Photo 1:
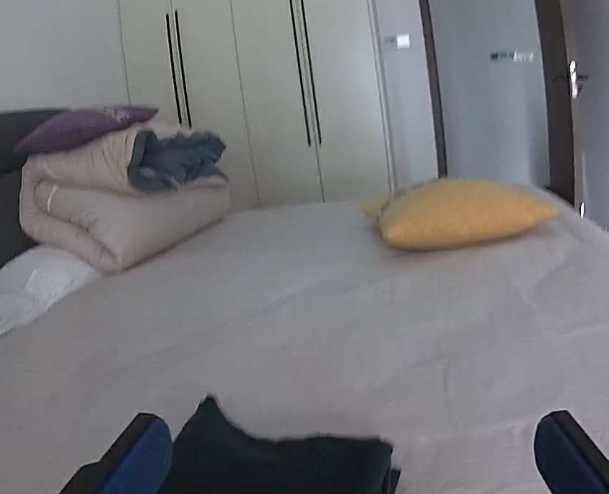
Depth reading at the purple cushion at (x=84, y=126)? 132 cm from the camera.
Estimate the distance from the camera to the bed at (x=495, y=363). Maybe 52 cm.
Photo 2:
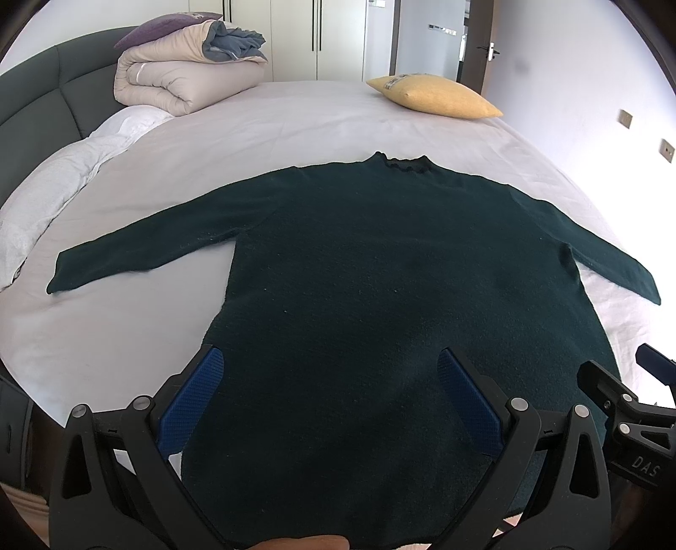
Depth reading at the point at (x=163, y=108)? 89 cm.
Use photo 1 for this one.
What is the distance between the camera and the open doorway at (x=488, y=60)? The depth is 358 cm.
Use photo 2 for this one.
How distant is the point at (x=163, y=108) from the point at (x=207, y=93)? Straight line: 28 cm.
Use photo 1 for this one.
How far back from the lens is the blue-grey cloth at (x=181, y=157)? Looks like 150 cm.
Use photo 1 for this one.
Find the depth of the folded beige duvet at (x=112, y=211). Around 132 cm.
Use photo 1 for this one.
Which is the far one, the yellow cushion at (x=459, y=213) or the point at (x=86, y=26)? The point at (x=86, y=26), by depth.
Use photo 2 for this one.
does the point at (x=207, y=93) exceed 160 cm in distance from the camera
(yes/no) no
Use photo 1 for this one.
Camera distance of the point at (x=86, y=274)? Estimated at 133 cm.
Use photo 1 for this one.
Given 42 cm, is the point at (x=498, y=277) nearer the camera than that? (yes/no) no
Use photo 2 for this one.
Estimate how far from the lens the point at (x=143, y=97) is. Approximately 88 cm.
